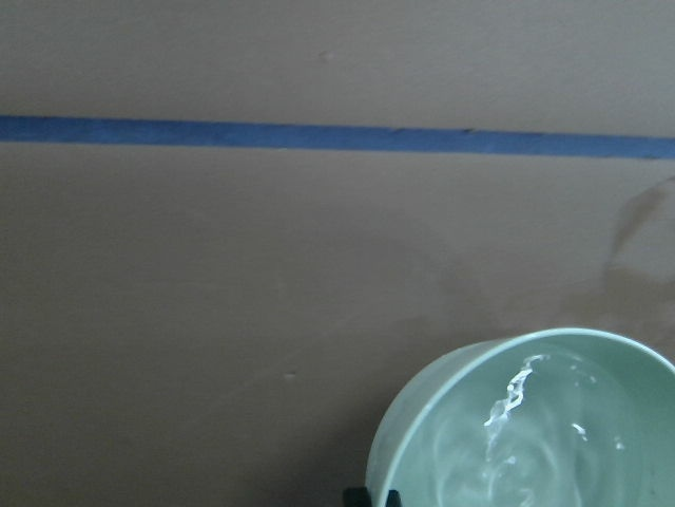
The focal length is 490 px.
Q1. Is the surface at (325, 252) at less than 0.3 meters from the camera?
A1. Yes.

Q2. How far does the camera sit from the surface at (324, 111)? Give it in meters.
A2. ~0.183 meters.

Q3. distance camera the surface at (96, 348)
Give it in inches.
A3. ~6.9 inches.

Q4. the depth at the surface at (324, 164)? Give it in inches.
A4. ~7.3 inches.

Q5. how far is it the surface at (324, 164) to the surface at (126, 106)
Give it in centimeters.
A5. ~7.3 centimeters.

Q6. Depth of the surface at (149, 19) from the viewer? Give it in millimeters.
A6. ~173 millimeters.

